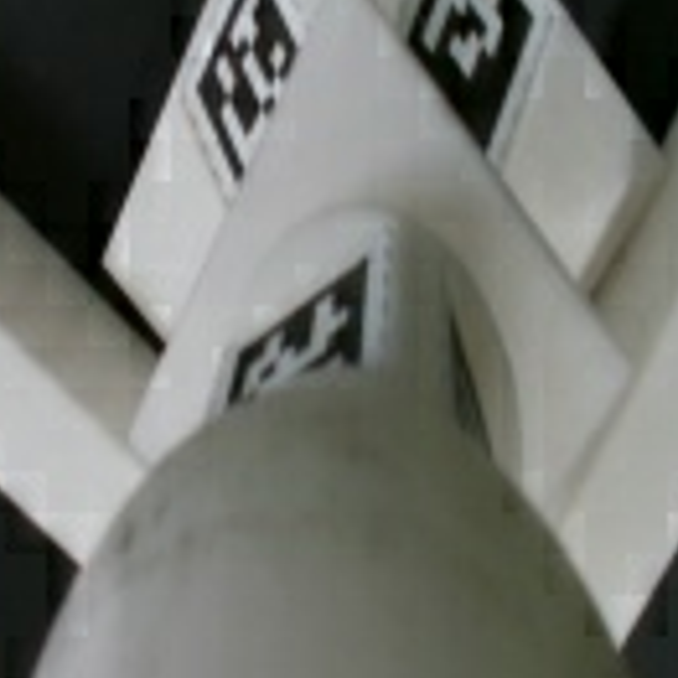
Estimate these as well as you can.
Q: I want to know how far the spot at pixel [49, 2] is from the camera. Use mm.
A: 181 mm
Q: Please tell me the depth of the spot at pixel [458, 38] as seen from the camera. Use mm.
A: 161 mm
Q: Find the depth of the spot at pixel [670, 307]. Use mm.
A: 163 mm
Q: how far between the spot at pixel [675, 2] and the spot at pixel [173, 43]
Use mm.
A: 107 mm
